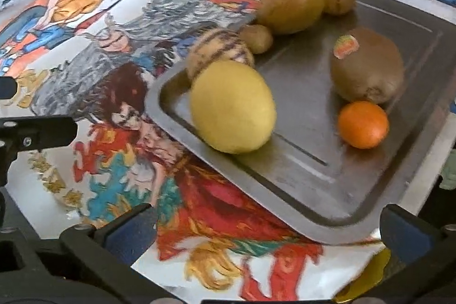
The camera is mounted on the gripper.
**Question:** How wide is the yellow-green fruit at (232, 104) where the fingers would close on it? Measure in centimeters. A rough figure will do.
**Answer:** 6

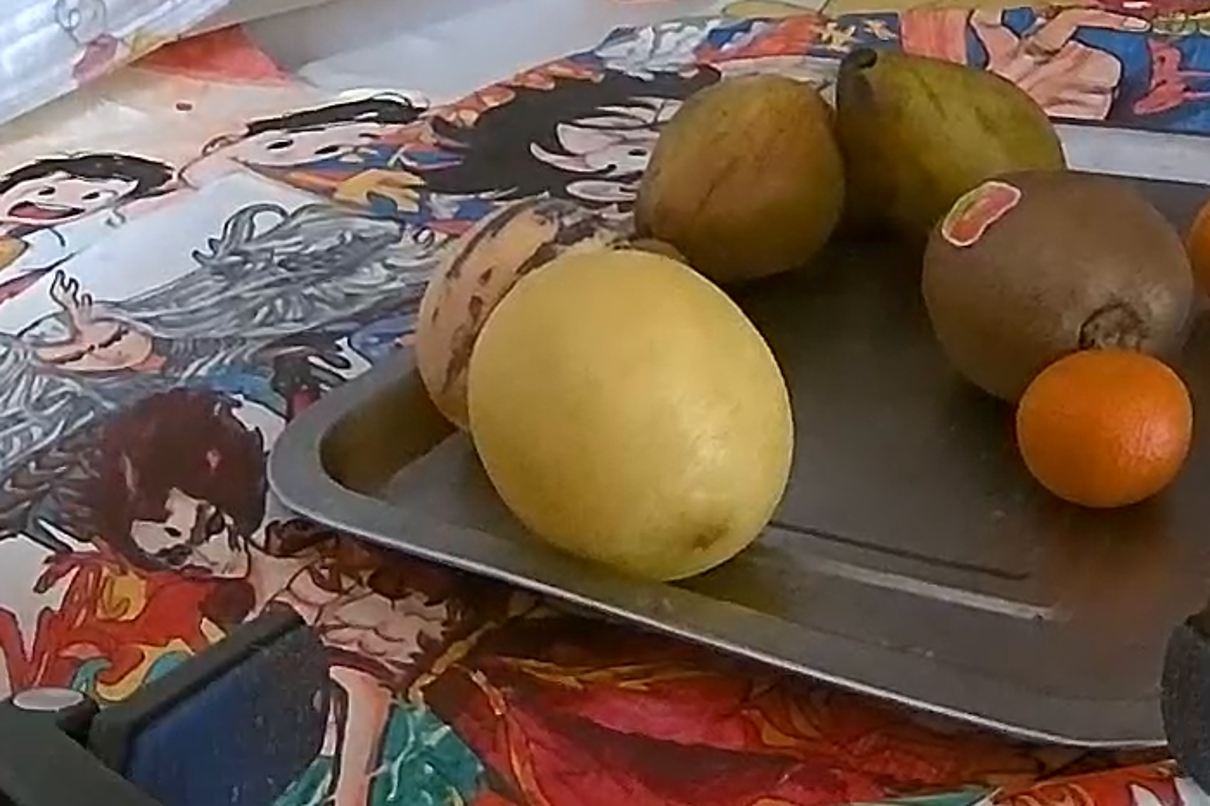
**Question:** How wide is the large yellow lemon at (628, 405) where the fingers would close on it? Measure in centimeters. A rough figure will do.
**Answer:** 6

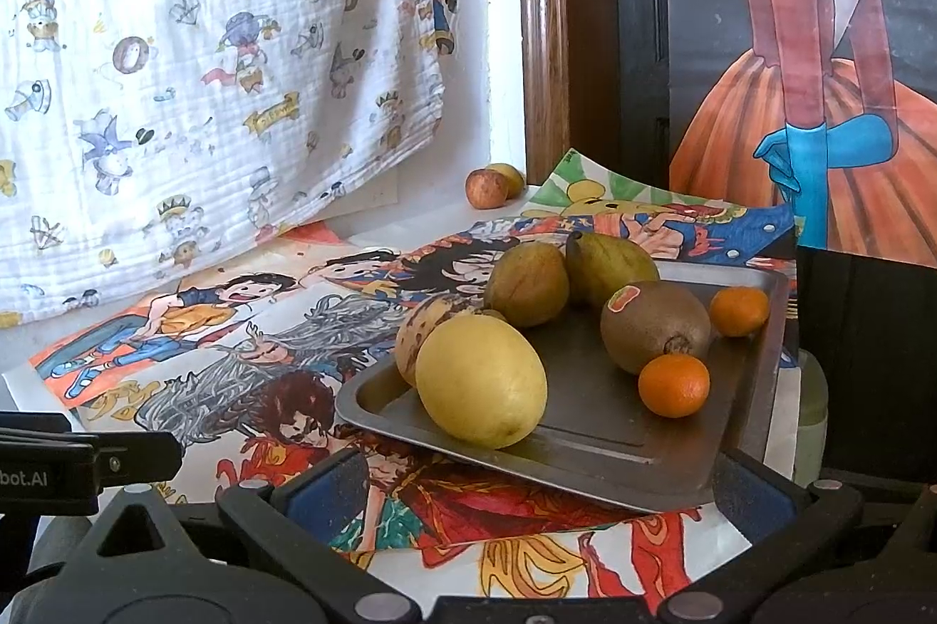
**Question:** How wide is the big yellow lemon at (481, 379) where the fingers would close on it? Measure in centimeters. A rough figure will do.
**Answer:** 6

